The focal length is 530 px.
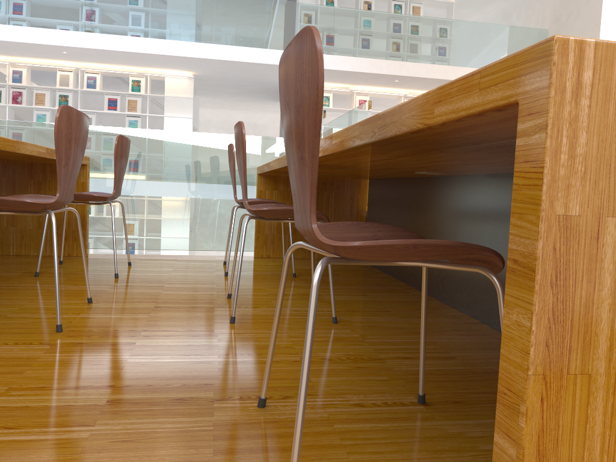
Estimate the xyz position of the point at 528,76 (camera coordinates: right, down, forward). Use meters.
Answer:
(0.20, -0.14, 0.49)

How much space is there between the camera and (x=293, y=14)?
26.7ft

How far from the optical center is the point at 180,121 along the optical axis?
29.7 ft

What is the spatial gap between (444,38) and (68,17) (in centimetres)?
569

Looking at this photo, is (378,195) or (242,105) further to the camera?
(242,105)

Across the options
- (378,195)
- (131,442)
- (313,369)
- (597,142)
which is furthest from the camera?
(378,195)

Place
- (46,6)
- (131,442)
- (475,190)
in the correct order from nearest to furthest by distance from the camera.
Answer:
1. (131,442)
2. (475,190)
3. (46,6)

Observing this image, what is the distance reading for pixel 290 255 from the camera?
1060 mm

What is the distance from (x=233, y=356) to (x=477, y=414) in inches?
25.8

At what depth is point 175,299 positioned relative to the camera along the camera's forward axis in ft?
7.07

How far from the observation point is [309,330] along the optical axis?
0.76m

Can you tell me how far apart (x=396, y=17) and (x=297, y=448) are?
863 cm

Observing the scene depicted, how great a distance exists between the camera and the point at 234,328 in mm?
1766

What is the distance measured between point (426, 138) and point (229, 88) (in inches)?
388

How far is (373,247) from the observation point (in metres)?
0.75

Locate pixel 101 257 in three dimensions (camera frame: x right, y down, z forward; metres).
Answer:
(-1.25, 0.16, 3.24)

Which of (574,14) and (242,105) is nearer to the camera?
(574,14)

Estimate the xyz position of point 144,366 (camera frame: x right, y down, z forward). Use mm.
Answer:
(-418, 344, 1359)

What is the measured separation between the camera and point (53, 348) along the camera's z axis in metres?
1.47

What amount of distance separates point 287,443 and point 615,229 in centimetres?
71

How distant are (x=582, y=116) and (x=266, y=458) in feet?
2.43

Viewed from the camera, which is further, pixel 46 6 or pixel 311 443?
pixel 46 6

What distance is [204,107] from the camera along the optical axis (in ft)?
42.0
